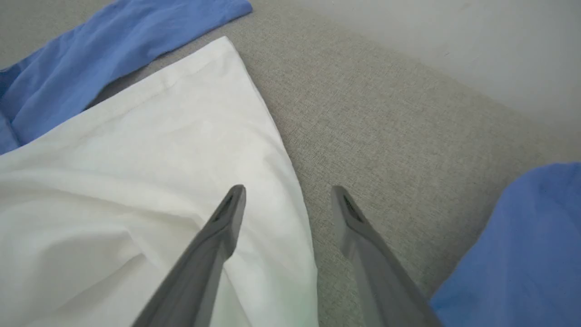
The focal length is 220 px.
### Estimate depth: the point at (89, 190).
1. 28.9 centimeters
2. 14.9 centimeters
2

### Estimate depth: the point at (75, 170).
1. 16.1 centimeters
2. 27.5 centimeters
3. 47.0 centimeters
1

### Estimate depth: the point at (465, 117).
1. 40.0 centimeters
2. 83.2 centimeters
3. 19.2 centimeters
3

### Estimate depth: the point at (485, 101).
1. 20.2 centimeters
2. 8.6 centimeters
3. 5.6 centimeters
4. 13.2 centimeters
1

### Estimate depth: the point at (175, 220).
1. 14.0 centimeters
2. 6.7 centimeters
1

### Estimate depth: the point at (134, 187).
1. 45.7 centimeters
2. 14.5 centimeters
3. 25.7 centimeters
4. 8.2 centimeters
2

